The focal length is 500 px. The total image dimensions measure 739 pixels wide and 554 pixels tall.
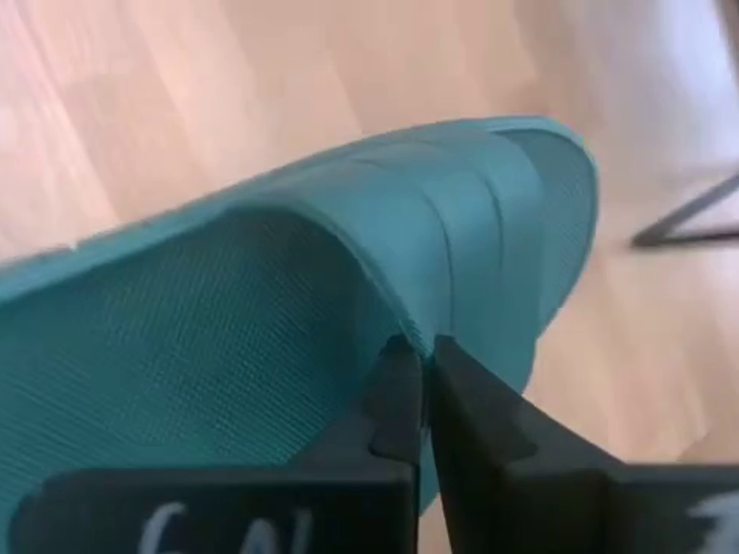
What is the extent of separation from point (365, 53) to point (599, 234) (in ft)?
0.668

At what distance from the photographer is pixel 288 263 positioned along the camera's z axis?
0.137 meters

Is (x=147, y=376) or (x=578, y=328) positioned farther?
(x=578, y=328)

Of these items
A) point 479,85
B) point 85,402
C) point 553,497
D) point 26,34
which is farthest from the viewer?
point 479,85

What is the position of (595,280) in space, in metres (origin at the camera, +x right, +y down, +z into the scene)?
(0.160, 0.003, 0.351)

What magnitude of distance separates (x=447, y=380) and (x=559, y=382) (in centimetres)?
28.5

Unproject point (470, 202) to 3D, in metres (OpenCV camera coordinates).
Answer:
(0.026, -0.019, 0.130)

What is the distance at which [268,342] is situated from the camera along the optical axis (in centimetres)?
14.0

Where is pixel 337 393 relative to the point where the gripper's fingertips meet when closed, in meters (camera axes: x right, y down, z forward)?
(-0.023, 0.014, 0.033)

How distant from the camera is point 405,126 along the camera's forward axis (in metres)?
0.308

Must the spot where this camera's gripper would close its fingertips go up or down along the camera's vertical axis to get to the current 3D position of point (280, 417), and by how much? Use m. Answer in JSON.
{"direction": "down", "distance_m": 0.020}

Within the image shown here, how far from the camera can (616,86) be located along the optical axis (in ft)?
1.201

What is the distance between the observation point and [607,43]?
365 millimetres

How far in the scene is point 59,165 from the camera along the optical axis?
0.247 metres

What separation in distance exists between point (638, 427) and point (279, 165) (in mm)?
309

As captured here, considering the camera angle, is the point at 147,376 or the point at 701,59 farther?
the point at 701,59

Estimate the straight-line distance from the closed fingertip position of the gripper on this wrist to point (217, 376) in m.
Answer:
0.063

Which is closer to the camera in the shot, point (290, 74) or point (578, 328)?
point (290, 74)

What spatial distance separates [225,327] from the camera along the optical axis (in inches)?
5.39

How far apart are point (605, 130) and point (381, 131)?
6.94 inches

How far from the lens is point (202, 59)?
0.888 feet

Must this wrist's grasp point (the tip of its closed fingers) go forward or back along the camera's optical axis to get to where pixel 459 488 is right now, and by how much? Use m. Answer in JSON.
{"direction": "back", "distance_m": 0.027}

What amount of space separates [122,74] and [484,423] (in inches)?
10.47

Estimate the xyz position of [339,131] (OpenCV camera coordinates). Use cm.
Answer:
(-1.7, -8.5, 29.4)

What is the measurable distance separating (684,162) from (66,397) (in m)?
0.432

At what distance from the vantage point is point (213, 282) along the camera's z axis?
5.31 inches

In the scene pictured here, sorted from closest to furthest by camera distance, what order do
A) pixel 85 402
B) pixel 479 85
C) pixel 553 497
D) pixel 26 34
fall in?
pixel 553 497
pixel 85 402
pixel 26 34
pixel 479 85
